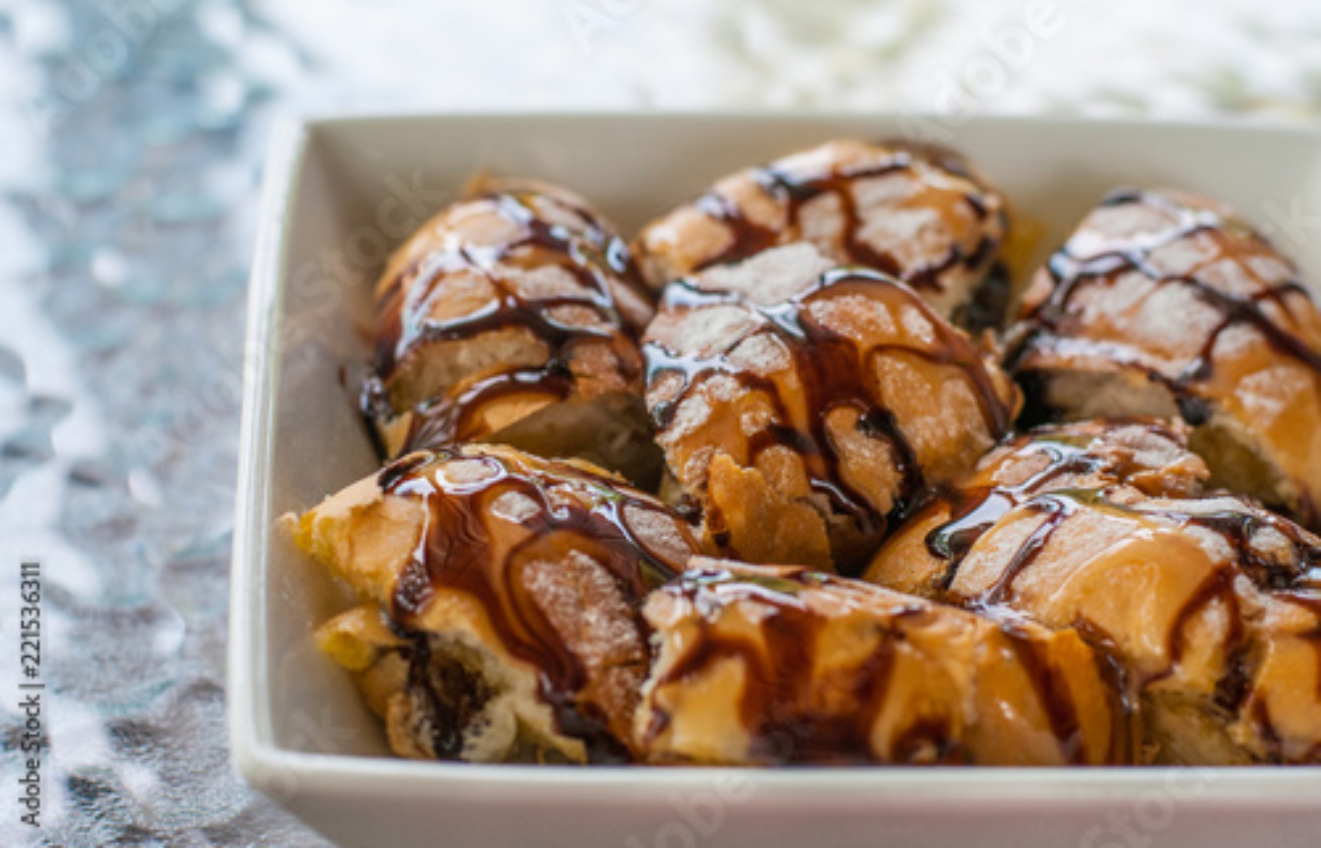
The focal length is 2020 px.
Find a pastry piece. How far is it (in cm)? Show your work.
Location: (865, 680)
Endpoints: (659, 653), (1124, 706)
Apparent size = sqrt((1124 - 659)^2 + (706 - 653)^2) = 468 px
Actual size: about 7.3 cm
Depth = focal length * actual size / apparent size = 2020 * 7.3 / 468 = 31.5 cm
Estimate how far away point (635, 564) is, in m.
0.338
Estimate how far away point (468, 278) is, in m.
0.399
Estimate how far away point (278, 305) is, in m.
0.394
